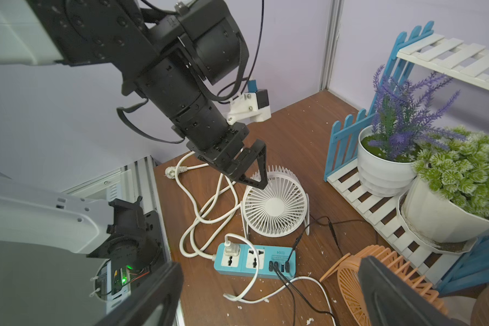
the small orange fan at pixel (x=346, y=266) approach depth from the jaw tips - 0.126 meters
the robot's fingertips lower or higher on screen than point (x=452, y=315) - higher
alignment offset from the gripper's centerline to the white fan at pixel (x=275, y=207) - right 0.028 meters, down 0.150 meters
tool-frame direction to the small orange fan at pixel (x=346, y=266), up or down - down
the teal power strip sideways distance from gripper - left 0.043 meters
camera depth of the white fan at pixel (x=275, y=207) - 0.372 meters
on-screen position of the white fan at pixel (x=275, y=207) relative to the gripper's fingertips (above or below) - above
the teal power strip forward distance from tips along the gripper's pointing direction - 0.173 meters
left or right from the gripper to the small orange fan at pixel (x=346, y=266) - right
